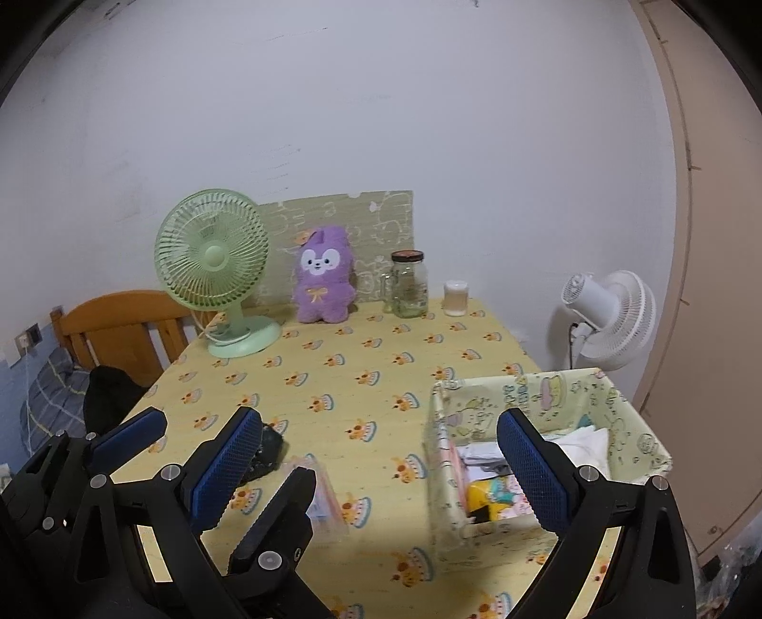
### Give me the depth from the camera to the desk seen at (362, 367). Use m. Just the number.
0.480

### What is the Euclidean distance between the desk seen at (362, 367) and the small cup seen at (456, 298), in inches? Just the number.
11.0

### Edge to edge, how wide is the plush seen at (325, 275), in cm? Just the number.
12.5

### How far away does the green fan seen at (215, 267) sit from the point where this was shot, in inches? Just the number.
16.5

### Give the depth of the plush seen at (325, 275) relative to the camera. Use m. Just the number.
0.618

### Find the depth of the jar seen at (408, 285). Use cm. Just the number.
62.1

